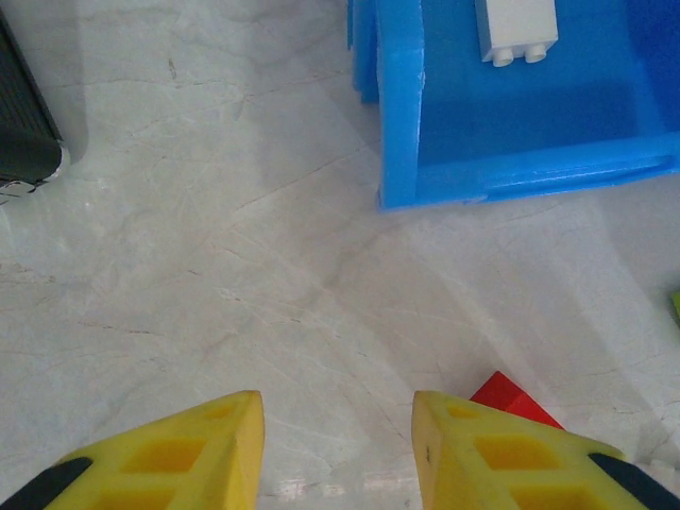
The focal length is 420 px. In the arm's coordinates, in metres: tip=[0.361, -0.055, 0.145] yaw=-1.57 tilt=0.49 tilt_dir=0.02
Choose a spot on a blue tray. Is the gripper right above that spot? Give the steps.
Blue tray: pixel (587, 117)
Where the gripper would land: (339, 332)
Gap right in the image ≈ 0.126 m
Gap up in the image ≈ 0.108 m
Image right, in the arm's axes = (cos(yaw), sin(yaw)) = (cos(-1.57), sin(-1.57)) = (0.001, -1.000)
Image up, in the arm's axes = (-sin(yaw), cos(yaw)) = (1.000, 0.001)
Move = gap right × image right + gap up × image up = 0.126 × (0.001, -1.000) + 0.108 × (1.000, 0.001) = (0.108, -0.126) m
Goal = tip + move = (0.361, -0.055) + (0.108, -0.126) = (0.469, -0.181) m
Length of the move = √(0.108² + (-0.126)²) = 0.166 m
Lined up (within 0.02 m)? 0.166 ≥ 0.02, so no
